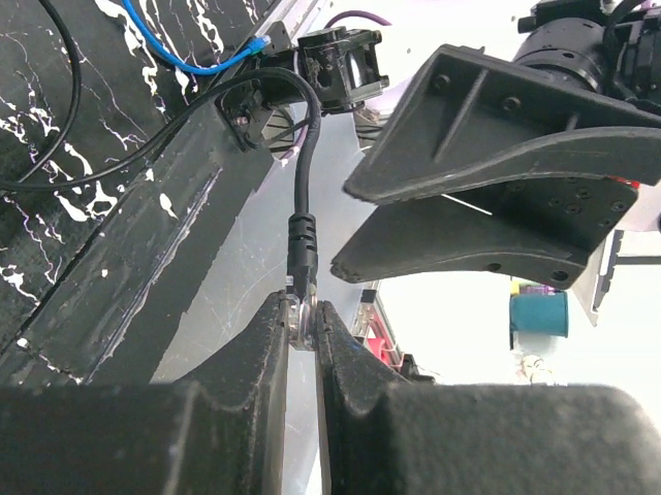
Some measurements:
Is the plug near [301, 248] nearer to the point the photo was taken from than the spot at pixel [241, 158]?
Yes.
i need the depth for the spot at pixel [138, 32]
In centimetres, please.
37.5 cm.
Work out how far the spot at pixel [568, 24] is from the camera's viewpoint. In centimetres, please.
26.6 cm.
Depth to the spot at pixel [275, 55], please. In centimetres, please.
52.2 cm.
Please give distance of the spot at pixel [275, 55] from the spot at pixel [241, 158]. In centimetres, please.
12.9 cm.
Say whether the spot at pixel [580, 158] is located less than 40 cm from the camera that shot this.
Yes.
